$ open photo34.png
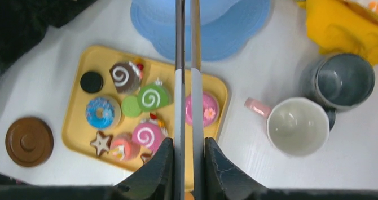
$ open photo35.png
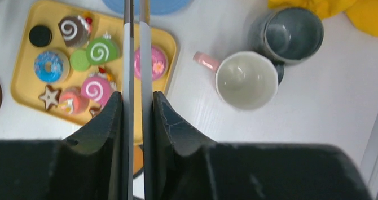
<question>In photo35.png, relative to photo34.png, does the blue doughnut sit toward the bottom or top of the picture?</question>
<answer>top</answer>
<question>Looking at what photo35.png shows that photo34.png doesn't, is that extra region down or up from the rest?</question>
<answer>down</answer>
